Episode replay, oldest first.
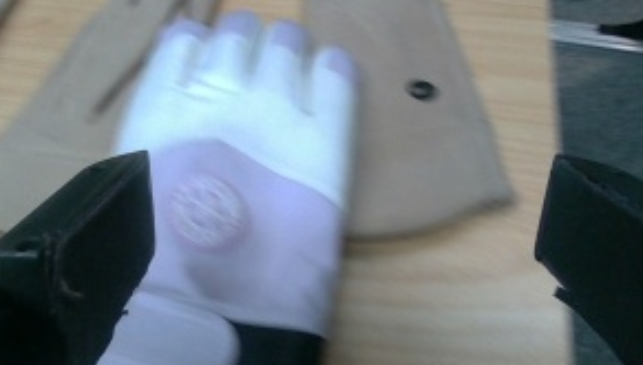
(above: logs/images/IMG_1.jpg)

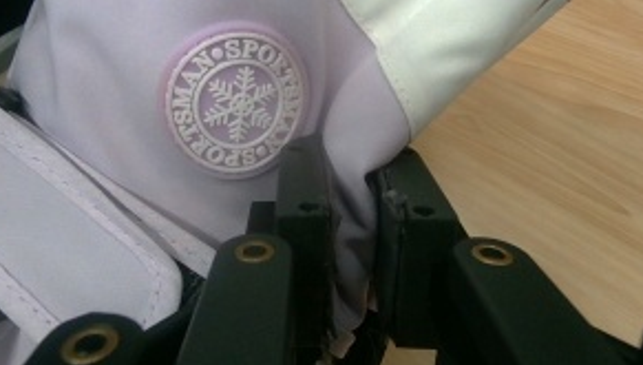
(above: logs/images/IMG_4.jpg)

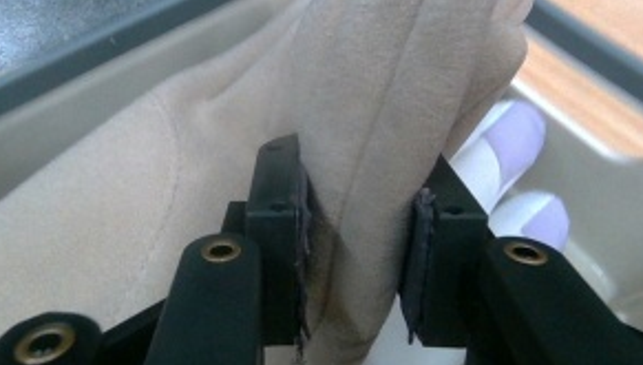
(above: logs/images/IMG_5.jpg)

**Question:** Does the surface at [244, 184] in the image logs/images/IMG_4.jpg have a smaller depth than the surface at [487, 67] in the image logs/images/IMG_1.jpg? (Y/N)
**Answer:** Y.

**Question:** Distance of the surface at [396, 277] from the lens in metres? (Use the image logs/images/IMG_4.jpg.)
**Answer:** 0.081

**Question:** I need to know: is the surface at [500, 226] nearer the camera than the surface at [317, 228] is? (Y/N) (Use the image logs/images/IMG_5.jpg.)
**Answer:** N.

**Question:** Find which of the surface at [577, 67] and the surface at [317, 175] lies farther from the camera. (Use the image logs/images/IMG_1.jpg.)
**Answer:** surface at [577, 67]

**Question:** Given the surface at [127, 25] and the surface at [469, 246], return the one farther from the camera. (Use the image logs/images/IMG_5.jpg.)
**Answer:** surface at [127, 25]

